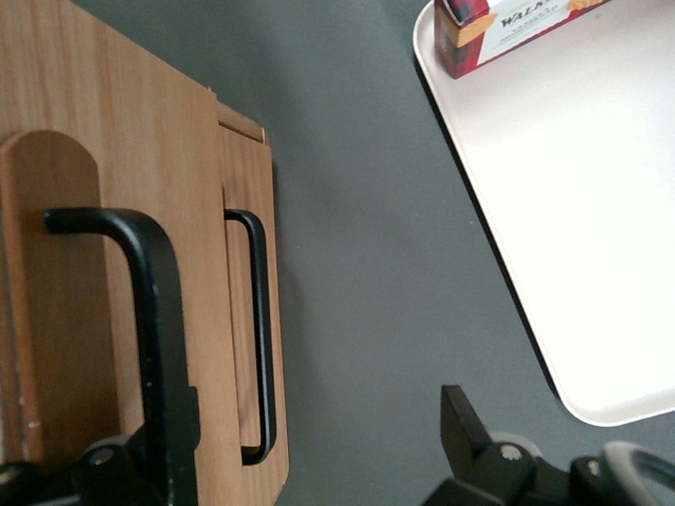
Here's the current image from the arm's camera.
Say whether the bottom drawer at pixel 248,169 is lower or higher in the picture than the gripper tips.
Higher
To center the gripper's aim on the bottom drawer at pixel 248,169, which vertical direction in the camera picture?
Up
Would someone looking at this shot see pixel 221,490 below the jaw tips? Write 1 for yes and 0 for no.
1
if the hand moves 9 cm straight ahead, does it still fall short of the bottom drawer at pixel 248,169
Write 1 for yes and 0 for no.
1
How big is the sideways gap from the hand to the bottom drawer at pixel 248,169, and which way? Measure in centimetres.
6.5 cm left
